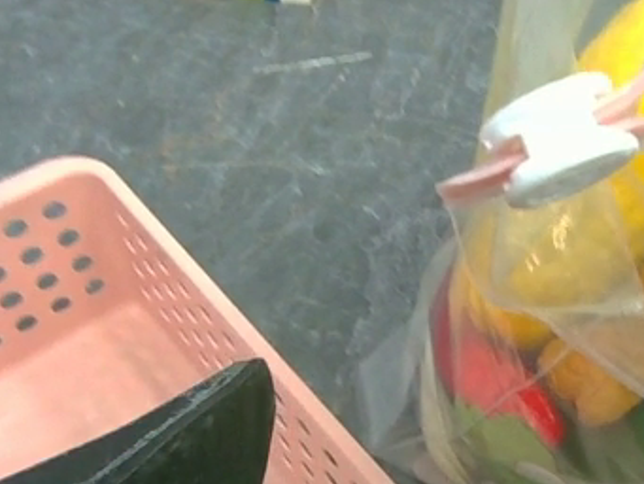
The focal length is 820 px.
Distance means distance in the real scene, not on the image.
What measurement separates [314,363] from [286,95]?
181 mm

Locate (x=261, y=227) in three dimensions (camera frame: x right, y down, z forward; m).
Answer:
(-0.028, -0.007, 0.429)

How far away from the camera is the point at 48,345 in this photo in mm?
384

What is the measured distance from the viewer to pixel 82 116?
48.8 centimetres

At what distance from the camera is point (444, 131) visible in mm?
467

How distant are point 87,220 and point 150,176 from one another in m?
0.104

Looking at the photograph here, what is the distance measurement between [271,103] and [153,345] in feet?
0.553

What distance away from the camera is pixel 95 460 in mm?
106

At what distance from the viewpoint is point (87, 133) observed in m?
0.478

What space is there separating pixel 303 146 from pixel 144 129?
0.279 feet

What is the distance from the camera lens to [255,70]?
0.506 metres

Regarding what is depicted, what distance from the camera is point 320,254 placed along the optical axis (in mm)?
415

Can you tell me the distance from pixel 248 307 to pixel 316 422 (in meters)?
0.141

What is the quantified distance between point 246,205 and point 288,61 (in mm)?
117

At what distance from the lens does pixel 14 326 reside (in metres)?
0.368

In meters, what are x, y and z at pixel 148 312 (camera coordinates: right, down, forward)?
(-0.073, 0.032, 0.387)

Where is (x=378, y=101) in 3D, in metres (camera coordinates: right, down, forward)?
(0.035, -0.082, 0.485)

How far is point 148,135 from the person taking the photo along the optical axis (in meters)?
0.476
